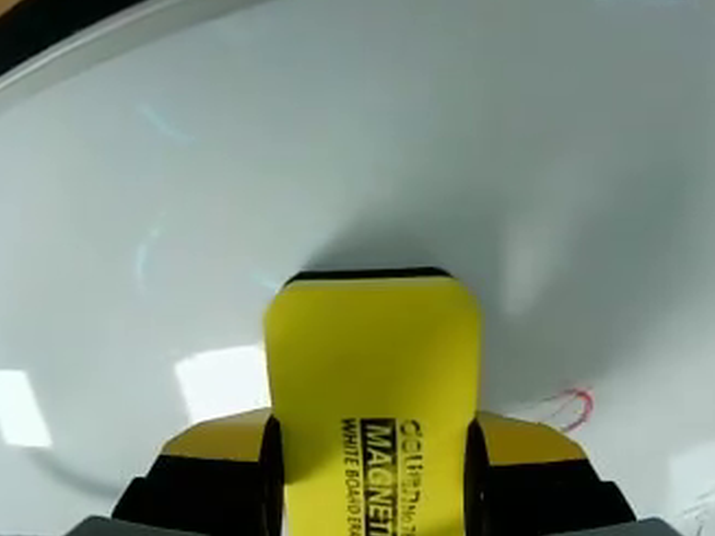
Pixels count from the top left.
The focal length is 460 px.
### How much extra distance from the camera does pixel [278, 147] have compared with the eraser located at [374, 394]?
3.4 centimeters

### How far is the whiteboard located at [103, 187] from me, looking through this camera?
13.8 centimeters

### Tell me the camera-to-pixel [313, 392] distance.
9.6 centimeters

